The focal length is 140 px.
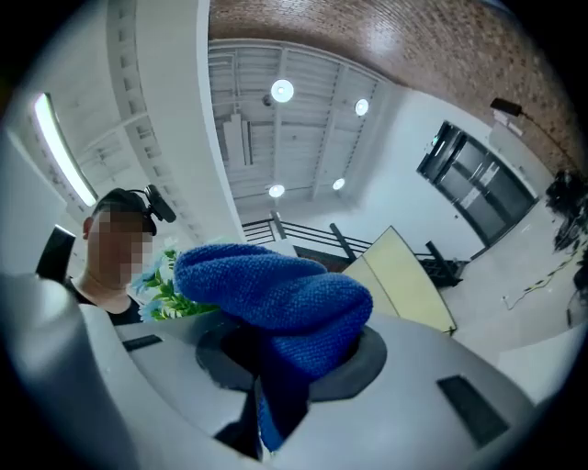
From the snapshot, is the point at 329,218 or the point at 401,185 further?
the point at 329,218

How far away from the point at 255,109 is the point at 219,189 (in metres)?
3.73

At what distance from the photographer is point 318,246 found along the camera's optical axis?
15.898 feet

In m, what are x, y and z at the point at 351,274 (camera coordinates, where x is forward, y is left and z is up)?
(3.013, -1.330, -0.989)

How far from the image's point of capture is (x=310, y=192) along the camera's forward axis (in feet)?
22.34

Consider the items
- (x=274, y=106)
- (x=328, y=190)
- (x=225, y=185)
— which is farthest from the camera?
(x=328, y=190)

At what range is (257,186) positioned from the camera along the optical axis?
548.8 centimetres

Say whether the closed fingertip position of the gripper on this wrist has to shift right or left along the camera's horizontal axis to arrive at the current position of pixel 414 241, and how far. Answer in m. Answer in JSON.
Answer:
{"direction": "right", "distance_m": 4.429}

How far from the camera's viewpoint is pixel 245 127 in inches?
135.03

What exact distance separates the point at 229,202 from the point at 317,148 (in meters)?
4.85

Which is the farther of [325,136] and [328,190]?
[328,190]

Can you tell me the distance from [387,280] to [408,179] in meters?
4.00

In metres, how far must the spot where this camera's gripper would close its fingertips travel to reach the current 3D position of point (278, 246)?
3.48

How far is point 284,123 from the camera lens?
3.88 metres

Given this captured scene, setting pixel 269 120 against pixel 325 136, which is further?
pixel 325 136

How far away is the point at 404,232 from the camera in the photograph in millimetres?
4483

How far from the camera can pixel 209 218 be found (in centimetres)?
151.8

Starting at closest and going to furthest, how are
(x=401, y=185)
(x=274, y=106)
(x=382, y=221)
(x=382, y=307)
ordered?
(x=382, y=307) → (x=274, y=106) → (x=401, y=185) → (x=382, y=221)

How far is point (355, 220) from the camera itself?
20.568 ft

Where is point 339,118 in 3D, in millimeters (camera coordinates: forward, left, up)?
(4237, -1706, 4236)

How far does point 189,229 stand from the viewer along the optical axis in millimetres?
1921

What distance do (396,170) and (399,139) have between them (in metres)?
1.14

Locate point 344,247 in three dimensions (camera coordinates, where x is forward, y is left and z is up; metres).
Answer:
(3.930, -1.497, -0.469)

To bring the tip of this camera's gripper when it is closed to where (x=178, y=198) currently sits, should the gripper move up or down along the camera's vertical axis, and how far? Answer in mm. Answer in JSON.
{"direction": "up", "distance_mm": 490}

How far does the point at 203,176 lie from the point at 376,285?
3164 mm

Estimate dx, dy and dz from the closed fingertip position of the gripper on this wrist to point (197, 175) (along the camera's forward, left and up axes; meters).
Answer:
(0.981, 0.882, 0.570)

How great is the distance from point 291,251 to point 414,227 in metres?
4.48
